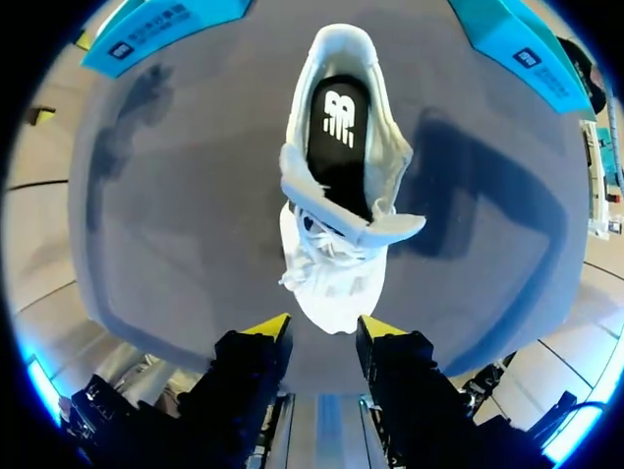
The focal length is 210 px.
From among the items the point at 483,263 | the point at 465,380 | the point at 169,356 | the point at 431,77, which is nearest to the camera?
the point at 431,77

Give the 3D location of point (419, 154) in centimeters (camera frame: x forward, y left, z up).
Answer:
(21.4, -12.9, 9.8)

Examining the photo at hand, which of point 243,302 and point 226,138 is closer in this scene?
point 226,138

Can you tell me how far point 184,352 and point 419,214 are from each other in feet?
1.461

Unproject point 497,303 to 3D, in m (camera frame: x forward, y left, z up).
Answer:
(0.240, -0.327, -0.121)

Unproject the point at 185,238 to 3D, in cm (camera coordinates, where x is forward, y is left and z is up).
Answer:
(24.7, 17.5, -0.4)

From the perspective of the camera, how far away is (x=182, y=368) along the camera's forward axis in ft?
0.964

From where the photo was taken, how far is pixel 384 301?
247mm

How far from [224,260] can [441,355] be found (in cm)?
37.7

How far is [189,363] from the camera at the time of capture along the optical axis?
288mm

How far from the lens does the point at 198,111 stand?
217mm

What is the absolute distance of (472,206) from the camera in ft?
0.720

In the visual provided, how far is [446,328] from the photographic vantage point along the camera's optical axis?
0.822 feet

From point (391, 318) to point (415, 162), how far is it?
205 millimetres

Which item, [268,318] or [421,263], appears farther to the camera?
[268,318]

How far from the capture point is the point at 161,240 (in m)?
0.250

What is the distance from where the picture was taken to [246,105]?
21.5 centimetres

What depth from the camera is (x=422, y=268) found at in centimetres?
23.7

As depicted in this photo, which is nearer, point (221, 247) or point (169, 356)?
point (221, 247)

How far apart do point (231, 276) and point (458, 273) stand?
1.024 ft

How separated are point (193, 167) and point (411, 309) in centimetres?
35.0

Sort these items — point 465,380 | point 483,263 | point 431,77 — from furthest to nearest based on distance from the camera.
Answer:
point 465,380
point 483,263
point 431,77

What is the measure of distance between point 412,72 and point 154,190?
0.402 meters
